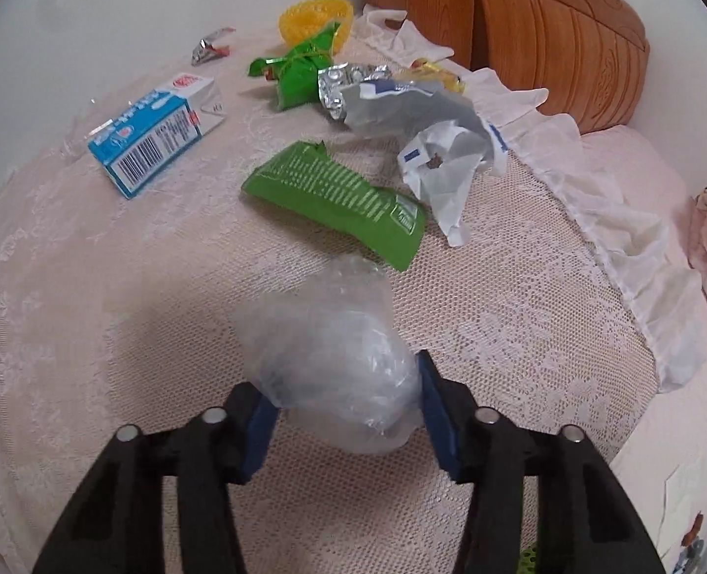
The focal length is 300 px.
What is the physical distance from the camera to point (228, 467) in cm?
6.2

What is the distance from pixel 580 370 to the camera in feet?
0.401

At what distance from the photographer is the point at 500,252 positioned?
0.151 meters

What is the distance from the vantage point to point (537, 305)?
0.138m

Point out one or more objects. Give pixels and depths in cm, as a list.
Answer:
- bench [527,311]: 13.7 cm

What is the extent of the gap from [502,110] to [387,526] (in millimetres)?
297

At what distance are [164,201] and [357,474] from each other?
19.7 centimetres

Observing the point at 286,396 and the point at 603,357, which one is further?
the point at 603,357

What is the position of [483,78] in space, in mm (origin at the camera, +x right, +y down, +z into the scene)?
(131, -209, 230)

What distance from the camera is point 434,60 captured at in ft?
0.811

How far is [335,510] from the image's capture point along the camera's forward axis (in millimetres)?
101

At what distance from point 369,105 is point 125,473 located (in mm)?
173

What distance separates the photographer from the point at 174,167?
18.4cm

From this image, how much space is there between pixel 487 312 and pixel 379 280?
5.5cm

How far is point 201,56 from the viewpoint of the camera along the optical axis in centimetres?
25.6

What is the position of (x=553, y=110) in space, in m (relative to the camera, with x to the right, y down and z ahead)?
(0.471, -0.413, 0.506)

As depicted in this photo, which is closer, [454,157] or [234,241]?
[454,157]

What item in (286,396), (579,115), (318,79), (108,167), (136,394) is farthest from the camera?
(579,115)
